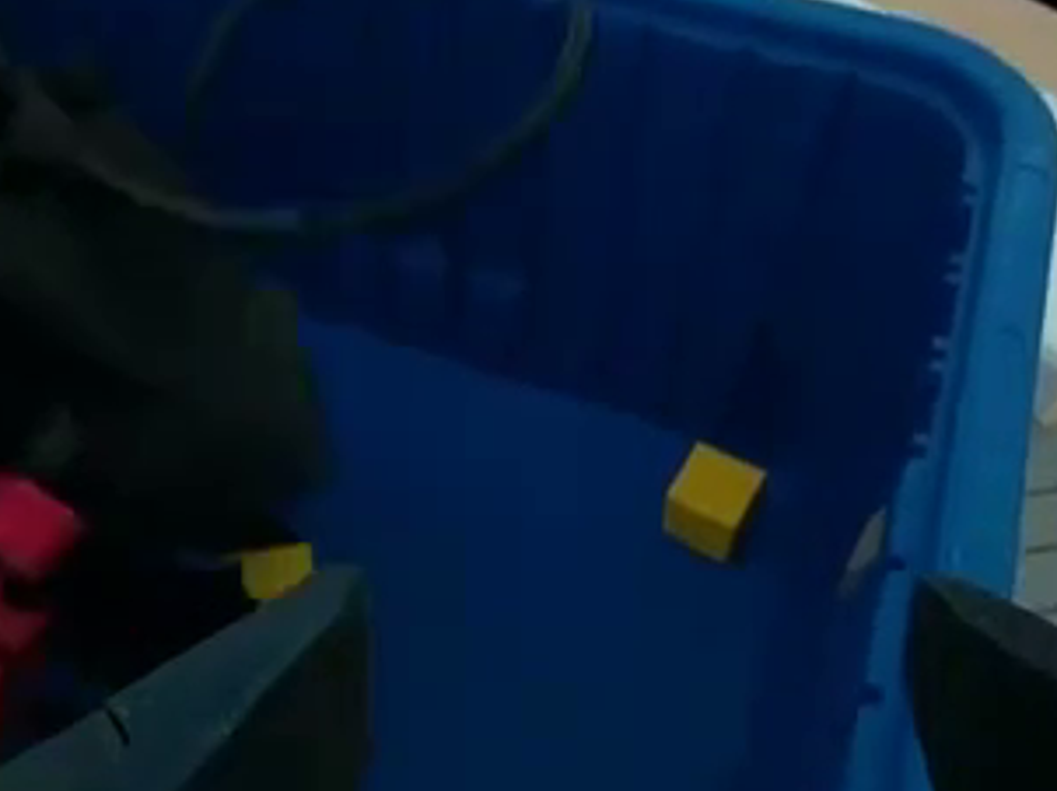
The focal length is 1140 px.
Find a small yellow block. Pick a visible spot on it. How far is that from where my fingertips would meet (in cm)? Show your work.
Where the fingertips would meet: at (642, 614), depth ≈ 10.9 cm
Small yellow block: at (719, 484), depth ≈ 44.2 cm
Forward = object depth − fingertip depth = 44.2 − 10.9 = 33.3 cm
Right of the fingertips ≈ 6.2 cm
Down from the fingertips ≈ 0.6 cm
Total distance = √(forward² + right² + down²) = √(33.3² + 6.2² + 0.6²) = 33.9 cm
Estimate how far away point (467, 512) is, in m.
0.463
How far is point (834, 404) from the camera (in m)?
0.388
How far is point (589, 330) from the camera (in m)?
0.443
